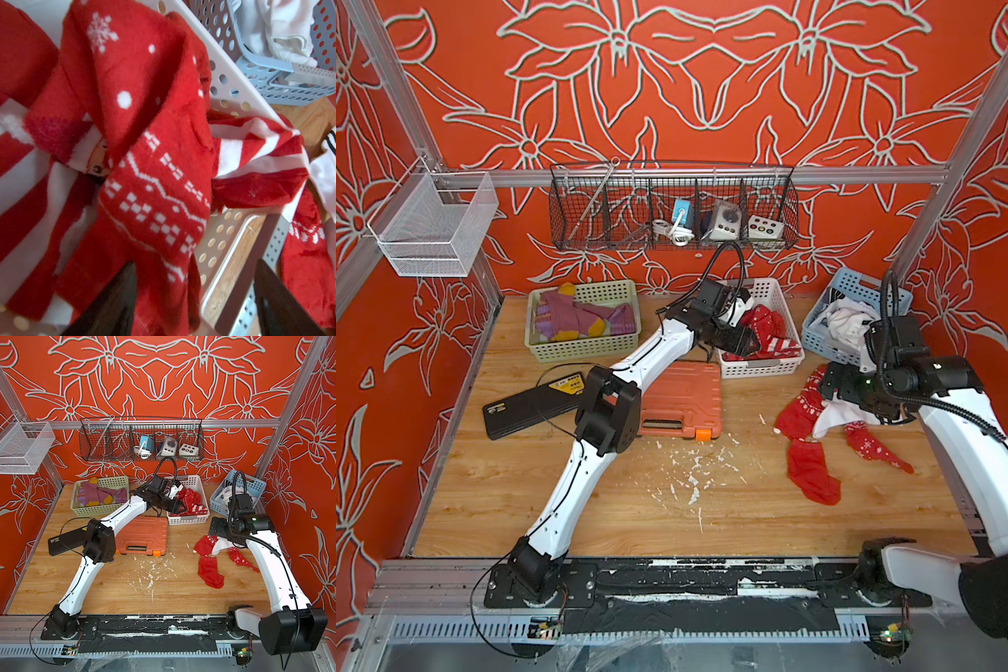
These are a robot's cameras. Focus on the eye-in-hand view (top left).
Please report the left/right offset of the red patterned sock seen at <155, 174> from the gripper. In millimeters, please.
17 millimeters to the left
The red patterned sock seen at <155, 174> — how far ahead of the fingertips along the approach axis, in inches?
approx. 0.5 inches
